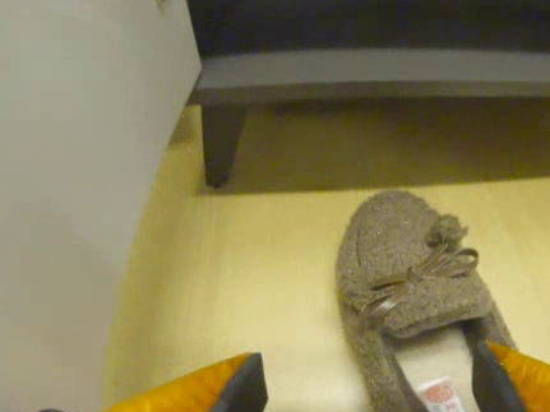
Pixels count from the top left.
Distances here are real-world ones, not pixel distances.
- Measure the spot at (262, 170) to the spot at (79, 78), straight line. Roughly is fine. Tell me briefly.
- 226mm or so.
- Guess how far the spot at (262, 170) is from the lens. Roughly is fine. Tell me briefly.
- Roughly 348mm.
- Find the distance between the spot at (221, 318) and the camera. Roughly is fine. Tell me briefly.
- The spot at (221, 318) sits about 265mm away.
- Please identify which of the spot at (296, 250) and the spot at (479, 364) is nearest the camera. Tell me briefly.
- The spot at (479, 364) is closer.
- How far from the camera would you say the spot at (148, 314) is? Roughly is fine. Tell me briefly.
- Its depth is about 275mm.
